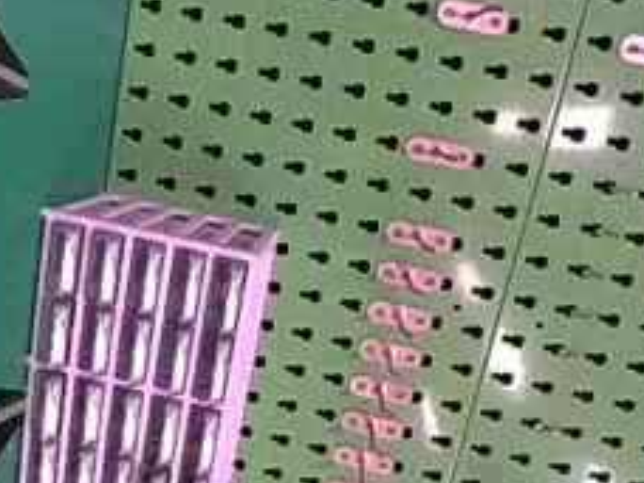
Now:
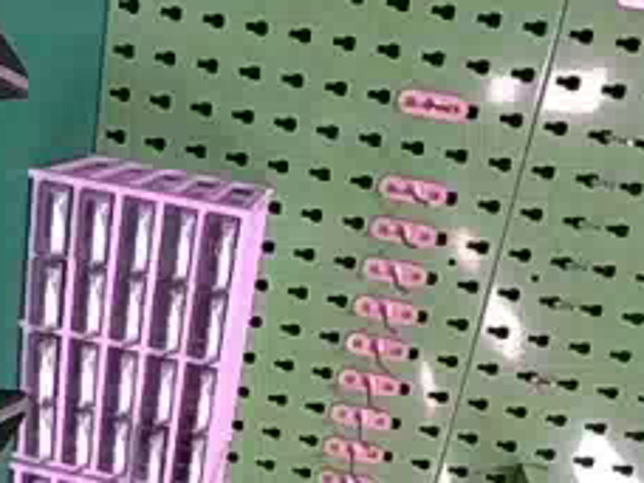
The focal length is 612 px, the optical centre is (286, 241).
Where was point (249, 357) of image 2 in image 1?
[253, 396]
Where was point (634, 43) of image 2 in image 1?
[637, 97]
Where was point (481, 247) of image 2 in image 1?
[486, 292]
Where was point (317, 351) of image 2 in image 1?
[321, 393]
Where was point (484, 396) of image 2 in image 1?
[487, 442]
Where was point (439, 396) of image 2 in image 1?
[442, 441]
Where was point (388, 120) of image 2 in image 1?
[395, 166]
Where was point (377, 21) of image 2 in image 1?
[386, 70]
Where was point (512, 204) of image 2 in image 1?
[517, 252]
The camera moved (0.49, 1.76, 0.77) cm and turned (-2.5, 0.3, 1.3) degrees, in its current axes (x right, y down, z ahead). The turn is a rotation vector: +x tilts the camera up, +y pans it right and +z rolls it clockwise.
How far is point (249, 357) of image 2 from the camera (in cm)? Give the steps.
Same point in image 1: (253, 396)
Lens distortion: small
With the camera's turn undone = (253, 396) rotated by (2.5, -0.3, -1.3) degrees = (253, 369)
Shift in y = 369 − 357 = 12 px
Pixels from centre = 369 − 241 = 128 px
Depth = (focal length × move down − pixels from centre × move ahead) / shift = (612 × 1.76 − 128 × 0.77) / 12 = (1077.12 − 98.56) / 12 = 978.56 / 12 = 81.5 cm
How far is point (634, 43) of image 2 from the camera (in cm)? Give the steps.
Same point in image 1: (637, 97)
Lens distortion: small
With the camera's turn undone = (637, 97) rotated by (2.5, -0.3, -1.3) degrees = (633, 61)
Shift in y = 61 − 43 = 18 px
Pixels from centre = 61 − 241 = -180 px
Depth = (focal length × move down − pixels from centre × move ahead) / shift = (612 × 1.76 − (-180) × 0.77) / 18 = (1077.12 − (-138.6)) / 18 = 1215.72 / 18 = 67.5 cm
